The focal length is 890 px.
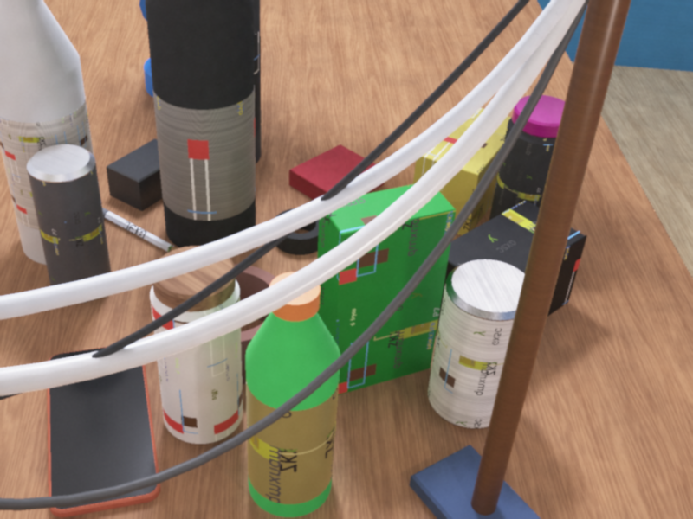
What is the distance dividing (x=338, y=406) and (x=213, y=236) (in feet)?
0.727

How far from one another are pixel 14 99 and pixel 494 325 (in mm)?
417

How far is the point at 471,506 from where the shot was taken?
0.614 meters

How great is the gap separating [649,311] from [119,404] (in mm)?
473

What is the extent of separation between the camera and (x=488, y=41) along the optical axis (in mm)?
357

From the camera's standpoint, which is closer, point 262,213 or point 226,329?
point 226,329

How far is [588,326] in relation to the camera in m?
0.789

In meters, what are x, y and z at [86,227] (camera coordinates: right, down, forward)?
(-0.214, -0.027, 0.728)

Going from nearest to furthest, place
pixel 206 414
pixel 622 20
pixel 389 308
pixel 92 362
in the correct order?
pixel 92 362 → pixel 622 20 → pixel 389 308 → pixel 206 414

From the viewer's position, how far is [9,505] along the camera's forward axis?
0.349 m

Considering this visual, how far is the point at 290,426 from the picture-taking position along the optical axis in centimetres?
55.6

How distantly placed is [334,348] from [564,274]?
0.975 ft

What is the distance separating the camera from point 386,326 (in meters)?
0.681

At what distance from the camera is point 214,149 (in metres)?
0.768

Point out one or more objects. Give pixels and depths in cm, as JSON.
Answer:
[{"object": "can", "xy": [473, 341], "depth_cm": 62.8}, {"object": "pencil", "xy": [138, 231], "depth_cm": 84.9}, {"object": "bottle", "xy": [307, 429], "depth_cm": 56.2}]

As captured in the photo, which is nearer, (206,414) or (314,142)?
(206,414)

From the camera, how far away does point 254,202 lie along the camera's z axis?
84.6 cm

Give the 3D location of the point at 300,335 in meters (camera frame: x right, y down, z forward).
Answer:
(-0.028, 0.045, 0.528)
